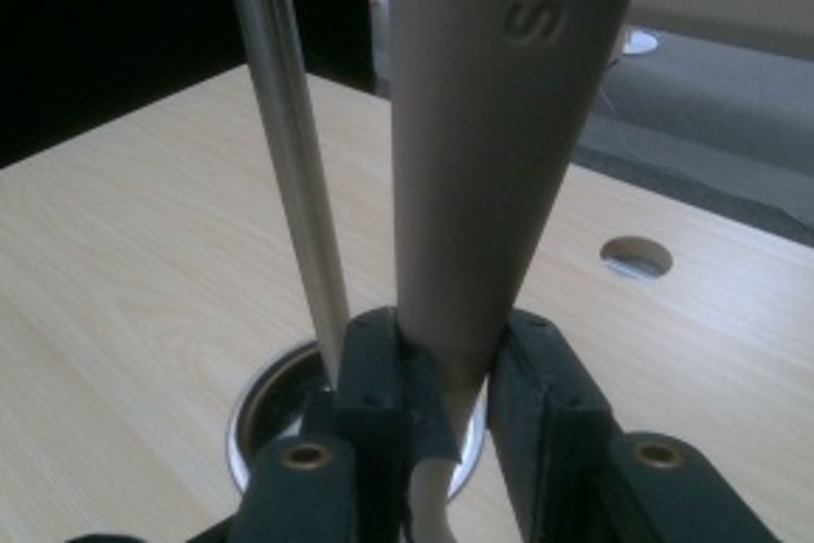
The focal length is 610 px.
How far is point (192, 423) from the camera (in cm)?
36.2
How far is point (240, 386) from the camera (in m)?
0.379
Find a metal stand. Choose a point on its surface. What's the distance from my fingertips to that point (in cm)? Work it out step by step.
Where the fingertips would meet: at (436, 350), depth ≈ 11.2 cm
Metal stand: at (285, 175), depth ≈ 22.9 cm
Forward = object depth - fingertip depth = 22.9 - 11.2 = 11.7 cm
Right of the fingertips ≈ -4.7 cm
Down from the fingertips ≈ -5.8 cm
Distance = sqrt(forward^2 + right^2 + down^2) = sqrt(11.7^2 + (-4.7)^2 + (-5.8)^2) = 13.9 cm
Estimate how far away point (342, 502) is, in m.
0.063
